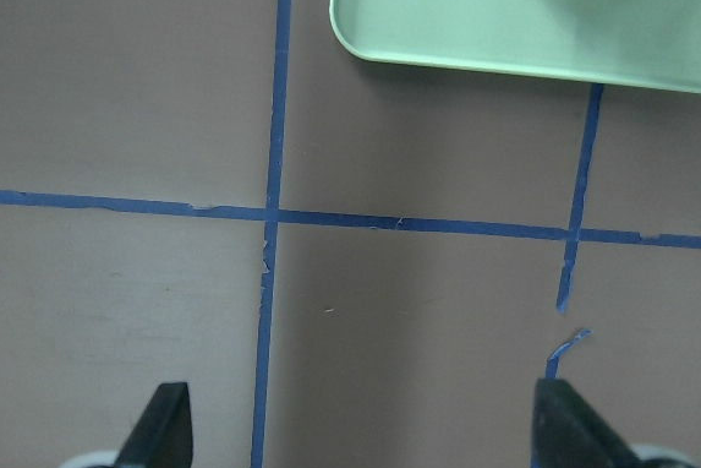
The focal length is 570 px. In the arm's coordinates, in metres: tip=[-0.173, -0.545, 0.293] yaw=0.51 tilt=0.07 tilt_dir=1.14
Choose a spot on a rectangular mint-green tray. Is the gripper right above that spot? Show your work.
Rectangular mint-green tray: at (549, 21)
Spot straight below the gripper: (321, 246)
Offset right in the picture ≈ 0.168 m
Offset up in the picture ≈ 0.164 m
Picture right, in the arm's axes = (cos(yaw), sin(yaw)) = (cos(0.51), sin(0.51)) = (0.873, 0.488)
Picture up, in the arm's axes = (-sin(yaw), cos(yaw)) = (-0.488, 0.873)
Move = offset right × picture right + offset up × picture up = 0.168 × (0.873, 0.488) + 0.164 × (-0.488, 0.873) = (0.067, 0.225) m
Target = tip + move = (-0.173, -0.545) + (0.067, 0.225) = (-0.106, -0.320) m
Length of the move = √(0.067² + 0.225²) = 0.235 m
Lined up (within 0.02 m)? 0.235 ≥ 0.02, so no
